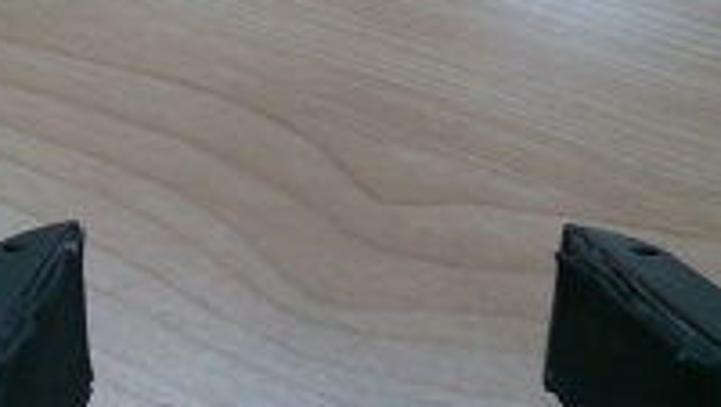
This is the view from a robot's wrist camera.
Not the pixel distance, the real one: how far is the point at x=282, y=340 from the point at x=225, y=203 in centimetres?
3.1

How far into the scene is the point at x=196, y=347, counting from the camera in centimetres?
13.4

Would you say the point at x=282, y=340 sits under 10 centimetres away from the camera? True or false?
False.

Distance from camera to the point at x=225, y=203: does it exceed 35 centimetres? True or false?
False.

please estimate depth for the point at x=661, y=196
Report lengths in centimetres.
16.3

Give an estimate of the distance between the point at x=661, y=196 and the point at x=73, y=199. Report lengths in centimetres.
11.5

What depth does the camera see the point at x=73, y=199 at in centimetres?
14.8

